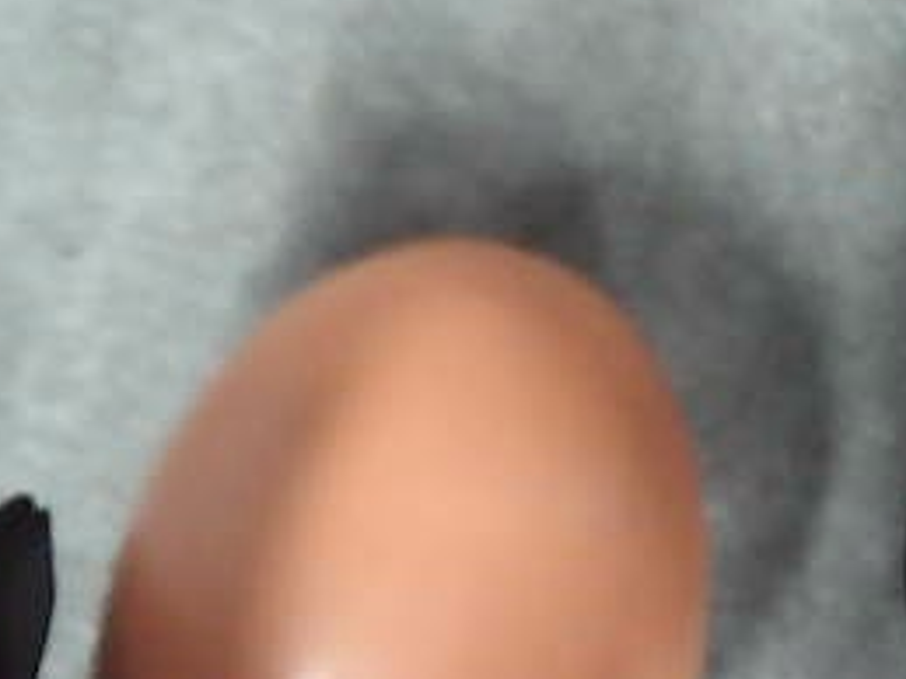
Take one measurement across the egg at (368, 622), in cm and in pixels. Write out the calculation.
Actual size: about 4.2 cm
Opposite edges: (106, 622), (704, 622)
Apparent size = 704 - 106 = 598 px
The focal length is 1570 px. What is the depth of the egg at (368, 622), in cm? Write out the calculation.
Depth = focal length * actual size / apparent size = 1570 * 4.2 / 598 = 11.0 cm
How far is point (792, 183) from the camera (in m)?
0.134
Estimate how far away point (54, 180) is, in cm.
14.9
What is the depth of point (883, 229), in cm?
13.2
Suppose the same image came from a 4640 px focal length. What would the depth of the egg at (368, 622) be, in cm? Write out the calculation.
Depth = focal length * actual size / apparent size = 4640 * 4.2 / 598 = 32.6 cm
